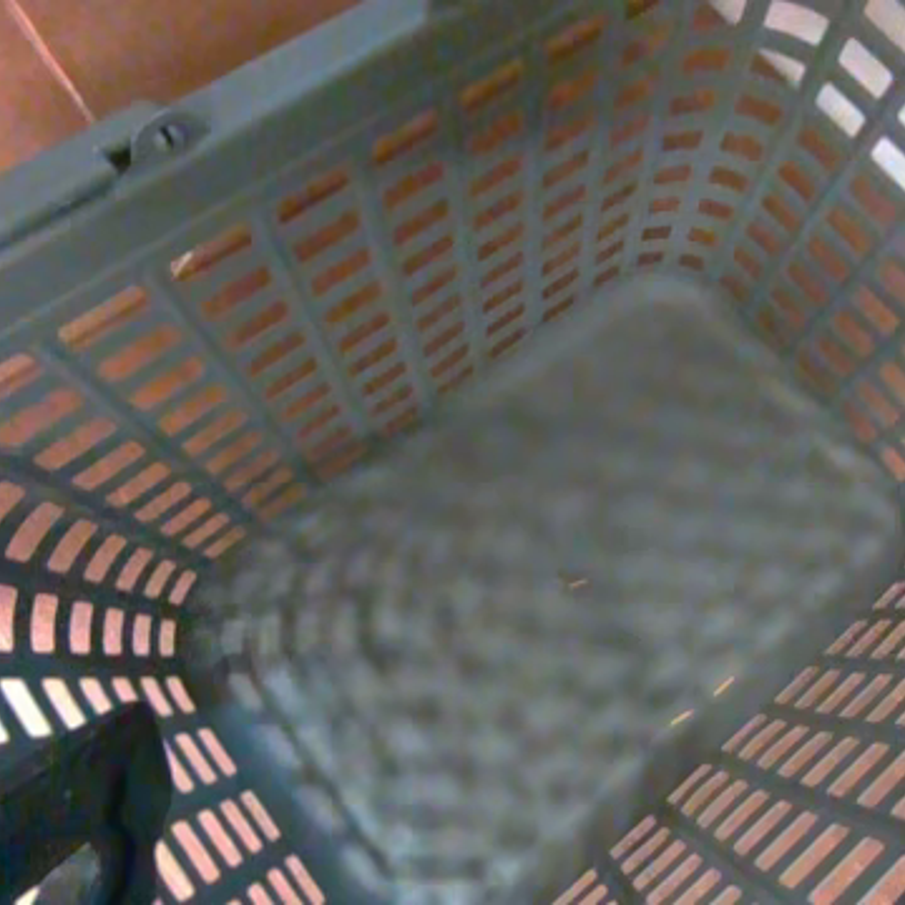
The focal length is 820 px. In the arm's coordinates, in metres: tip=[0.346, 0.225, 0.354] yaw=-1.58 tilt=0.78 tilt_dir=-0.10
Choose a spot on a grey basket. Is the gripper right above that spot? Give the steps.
Grey basket: pixel (609, 390)
Spot straight below the gripper: (509, 731)
Gap right in the picture ≈ 0.051 m
Gap up in the picture ≈ 0.187 m
Picture right, in the arm's axes = (cos(yaw), sin(yaw)) = (cos(-1.58), sin(-1.58)) = (-0.009, -1.000)
Picture up, in the arm's axes = (-sin(yaw), cos(yaw)) = (1.000, -0.009)
Move = gap right × picture right + gap up × picture up = 0.051 × (-0.009, -1.000) + 0.187 × (1.000, -0.009) = (0.187, -0.053) m
Target = tip + move = (0.346, 0.225) + (0.187, -0.053) = (0.533, 0.172) m
Length of the move = √(0.187² + (-0.053)²) = 0.194 m
Lined up (within 0.02 m)? 0.194 ≥ 0.02, so no
